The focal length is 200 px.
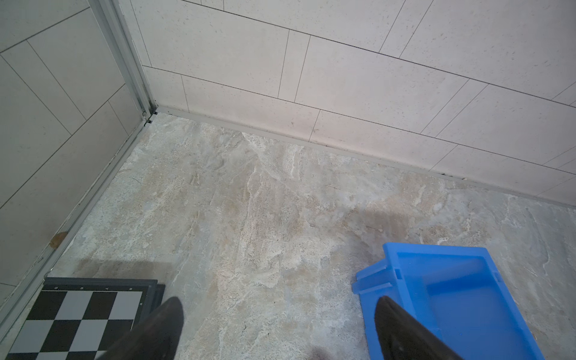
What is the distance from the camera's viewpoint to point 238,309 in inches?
10.88

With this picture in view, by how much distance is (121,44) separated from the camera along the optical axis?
36.2 cm

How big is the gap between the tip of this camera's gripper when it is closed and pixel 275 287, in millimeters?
222

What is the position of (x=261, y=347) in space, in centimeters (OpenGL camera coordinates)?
(-2.7, -19.6, -25.9)

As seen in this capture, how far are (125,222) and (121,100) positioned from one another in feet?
0.811

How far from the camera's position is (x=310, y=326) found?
280mm

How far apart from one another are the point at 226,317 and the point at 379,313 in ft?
0.790

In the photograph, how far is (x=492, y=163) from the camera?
0.466 metres

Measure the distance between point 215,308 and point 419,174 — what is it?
1.599 ft

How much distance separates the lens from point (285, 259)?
32.1 centimetres

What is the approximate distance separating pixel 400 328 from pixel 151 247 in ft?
1.078

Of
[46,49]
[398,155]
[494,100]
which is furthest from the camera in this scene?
[398,155]

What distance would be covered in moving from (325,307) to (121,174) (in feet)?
1.286

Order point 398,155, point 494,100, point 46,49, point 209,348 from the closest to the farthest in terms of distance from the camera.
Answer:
point 209,348
point 46,49
point 494,100
point 398,155

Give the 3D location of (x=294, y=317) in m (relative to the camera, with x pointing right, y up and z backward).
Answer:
(0.017, -0.173, -0.282)

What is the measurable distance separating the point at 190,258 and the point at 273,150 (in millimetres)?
249

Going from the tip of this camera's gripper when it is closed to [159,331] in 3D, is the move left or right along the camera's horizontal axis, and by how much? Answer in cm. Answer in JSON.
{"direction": "left", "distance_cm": 4.6}

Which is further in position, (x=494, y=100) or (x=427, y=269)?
(x=494, y=100)

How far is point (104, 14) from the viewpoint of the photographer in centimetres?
32.7

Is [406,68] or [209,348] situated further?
[406,68]

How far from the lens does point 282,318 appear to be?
279mm

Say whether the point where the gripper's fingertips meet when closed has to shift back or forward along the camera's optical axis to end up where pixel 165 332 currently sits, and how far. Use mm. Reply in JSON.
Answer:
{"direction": "back", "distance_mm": 17}

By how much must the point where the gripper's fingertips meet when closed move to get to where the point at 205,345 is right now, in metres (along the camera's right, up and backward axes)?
(-0.096, -0.137, -0.156)

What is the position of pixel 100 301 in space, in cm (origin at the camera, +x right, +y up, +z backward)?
(-20.7, -12.4, -22.9)

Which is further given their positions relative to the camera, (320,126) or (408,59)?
(320,126)

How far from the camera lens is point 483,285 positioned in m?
0.259

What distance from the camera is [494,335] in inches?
9.52
